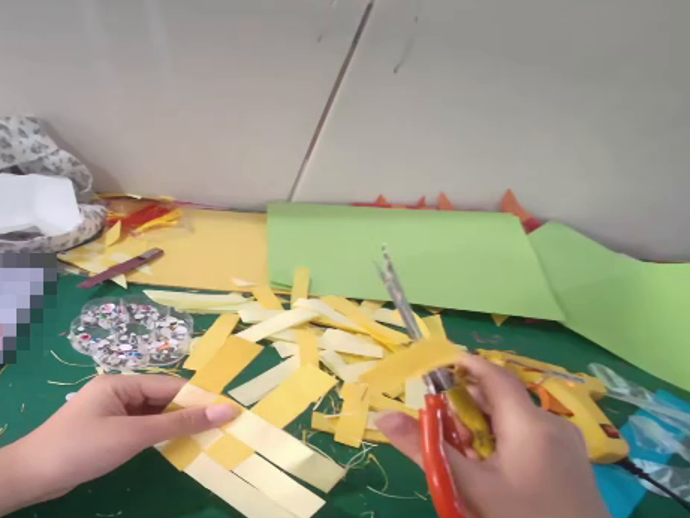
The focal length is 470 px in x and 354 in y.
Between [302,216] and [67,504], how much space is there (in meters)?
0.491

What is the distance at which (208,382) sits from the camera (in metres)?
0.232

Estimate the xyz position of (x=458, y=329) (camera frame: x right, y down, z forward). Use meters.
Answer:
(0.109, 0.095, 0.515)

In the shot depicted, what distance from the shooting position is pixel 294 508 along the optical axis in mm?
213

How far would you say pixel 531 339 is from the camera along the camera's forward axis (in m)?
0.534

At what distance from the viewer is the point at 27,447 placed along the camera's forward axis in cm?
17.9

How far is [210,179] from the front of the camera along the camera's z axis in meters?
0.625

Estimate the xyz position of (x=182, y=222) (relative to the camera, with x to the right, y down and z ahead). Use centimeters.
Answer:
(-18.7, -6.1, 54.8)

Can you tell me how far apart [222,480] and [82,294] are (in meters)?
0.259

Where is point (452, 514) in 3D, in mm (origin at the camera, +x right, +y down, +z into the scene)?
(47, 140, 196)

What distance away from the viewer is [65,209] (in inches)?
17.38

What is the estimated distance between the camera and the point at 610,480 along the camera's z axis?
0.376 meters

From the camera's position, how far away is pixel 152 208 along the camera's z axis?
56.0 cm

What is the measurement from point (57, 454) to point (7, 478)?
0.026 metres

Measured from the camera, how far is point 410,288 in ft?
1.782
